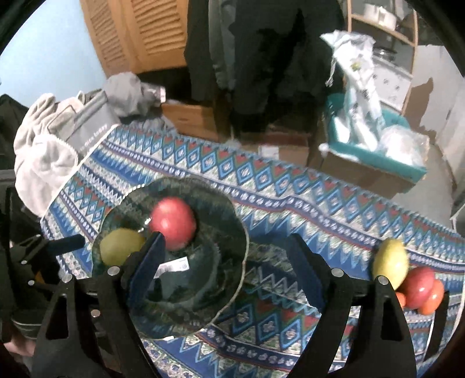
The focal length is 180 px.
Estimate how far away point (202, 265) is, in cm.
23.6
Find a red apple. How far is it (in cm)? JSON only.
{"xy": [173, 218], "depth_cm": 23.2}
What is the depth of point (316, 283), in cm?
6.5
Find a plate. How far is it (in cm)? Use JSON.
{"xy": [181, 302], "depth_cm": 20.8}
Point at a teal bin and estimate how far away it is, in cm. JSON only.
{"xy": [334, 103], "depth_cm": 44.1}
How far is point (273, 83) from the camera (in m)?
0.49
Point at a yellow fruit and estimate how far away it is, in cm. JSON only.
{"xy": [120, 243], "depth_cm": 21.4}
